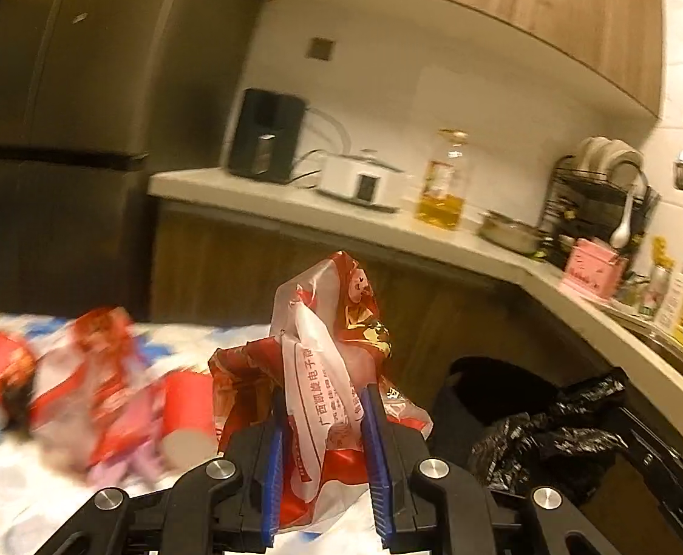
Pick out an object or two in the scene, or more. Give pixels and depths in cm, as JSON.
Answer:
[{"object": "bin", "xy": [499, 397], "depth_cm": 50.2}, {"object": "black bag", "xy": [547, 433], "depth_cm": 15.5}]

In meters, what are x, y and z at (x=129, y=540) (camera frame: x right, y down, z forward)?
(-0.044, 0.054, 0.055)

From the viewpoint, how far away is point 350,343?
0.402 feet

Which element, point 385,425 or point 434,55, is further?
point 434,55

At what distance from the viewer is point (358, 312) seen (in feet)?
0.432

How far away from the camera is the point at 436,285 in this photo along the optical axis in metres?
0.932

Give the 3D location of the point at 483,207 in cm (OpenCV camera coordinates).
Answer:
(57.0, -28.6, 142.0)

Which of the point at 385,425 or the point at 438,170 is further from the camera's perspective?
the point at 438,170

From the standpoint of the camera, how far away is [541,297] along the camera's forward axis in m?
0.780

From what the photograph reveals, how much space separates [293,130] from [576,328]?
989 millimetres

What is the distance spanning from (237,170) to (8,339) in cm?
95.6

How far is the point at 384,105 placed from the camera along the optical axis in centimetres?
130.5

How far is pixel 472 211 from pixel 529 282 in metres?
0.638

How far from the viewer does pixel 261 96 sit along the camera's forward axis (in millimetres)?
1069

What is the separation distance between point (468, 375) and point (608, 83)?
1224mm

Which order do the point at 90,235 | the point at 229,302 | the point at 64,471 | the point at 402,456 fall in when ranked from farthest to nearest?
the point at 229,302 → the point at 90,235 → the point at 64,471 → the point at 402,456

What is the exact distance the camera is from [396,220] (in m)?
1.014

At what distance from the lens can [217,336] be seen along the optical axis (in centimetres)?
52.2
